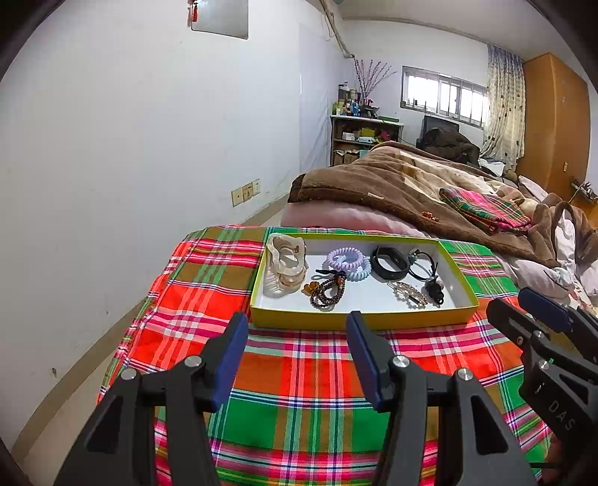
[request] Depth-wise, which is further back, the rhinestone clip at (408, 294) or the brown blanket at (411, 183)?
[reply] The brown blanket sits farther back.
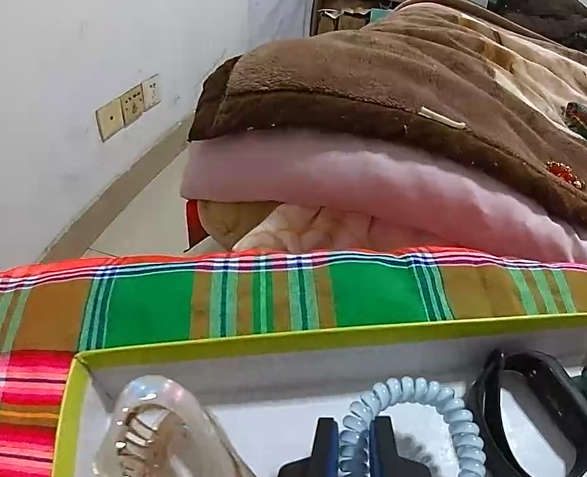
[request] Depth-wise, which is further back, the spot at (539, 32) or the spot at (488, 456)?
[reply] The spot at (539, 32) sits farther back.
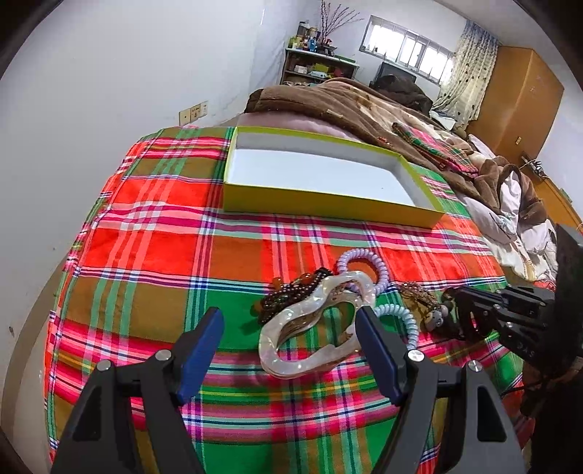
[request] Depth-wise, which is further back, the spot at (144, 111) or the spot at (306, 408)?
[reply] The spot at (144, 111) sits farther back.
